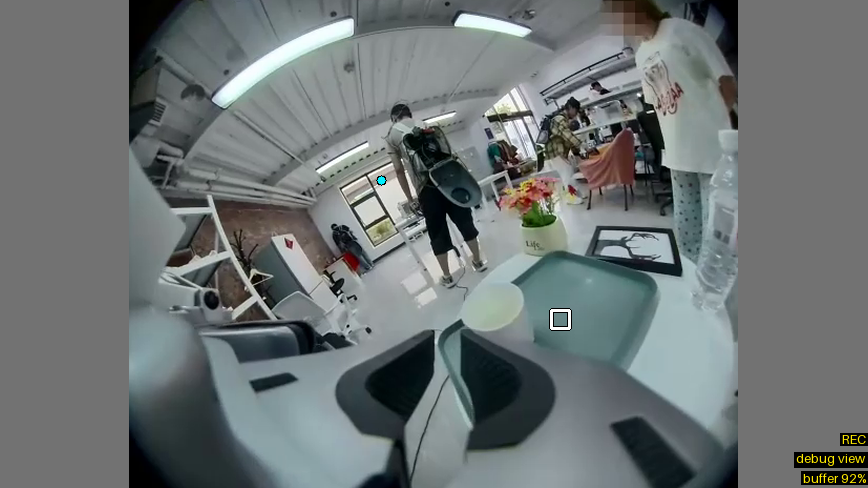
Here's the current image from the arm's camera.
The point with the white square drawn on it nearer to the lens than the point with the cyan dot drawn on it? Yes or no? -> Yes
